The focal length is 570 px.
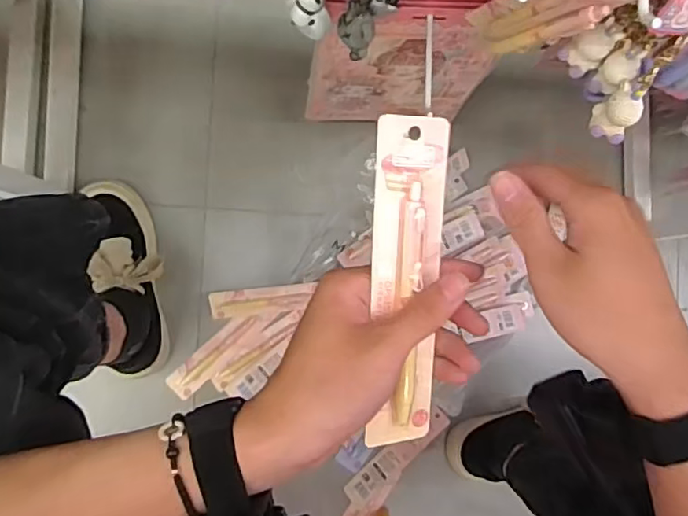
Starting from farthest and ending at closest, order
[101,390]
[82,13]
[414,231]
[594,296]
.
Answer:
[82,13] > [101,390] > [414,231] > [594,296]

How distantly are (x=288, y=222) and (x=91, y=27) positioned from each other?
1.344 feet

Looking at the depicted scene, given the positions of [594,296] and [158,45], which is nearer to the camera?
[594,296]

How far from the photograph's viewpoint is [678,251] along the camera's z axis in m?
0.95

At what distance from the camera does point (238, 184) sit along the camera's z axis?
2.994 feet

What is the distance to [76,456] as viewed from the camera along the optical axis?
290 mm

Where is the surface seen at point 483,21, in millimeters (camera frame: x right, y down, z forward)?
(119, -201, 473)

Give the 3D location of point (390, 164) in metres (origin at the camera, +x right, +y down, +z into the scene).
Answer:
(0.026, -0.052, 0.311)

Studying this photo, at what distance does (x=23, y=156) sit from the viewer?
847 millimetres

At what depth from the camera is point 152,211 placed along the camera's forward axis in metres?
0.89

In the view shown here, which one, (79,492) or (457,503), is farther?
(457,503)

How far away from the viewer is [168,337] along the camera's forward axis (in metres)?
0.88

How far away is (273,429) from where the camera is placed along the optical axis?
289 mm

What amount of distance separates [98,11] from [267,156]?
0.33 metres

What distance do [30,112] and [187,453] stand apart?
2.437 ft

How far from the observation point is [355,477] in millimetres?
893

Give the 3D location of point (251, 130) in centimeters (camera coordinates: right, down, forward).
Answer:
(-14.4, -20.2, 91.2)

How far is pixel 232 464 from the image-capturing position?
28.5cm

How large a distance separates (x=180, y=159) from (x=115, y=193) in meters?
0.11

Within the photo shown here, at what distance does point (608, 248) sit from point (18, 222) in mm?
451

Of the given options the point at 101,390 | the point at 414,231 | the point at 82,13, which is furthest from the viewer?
the point at 82,13
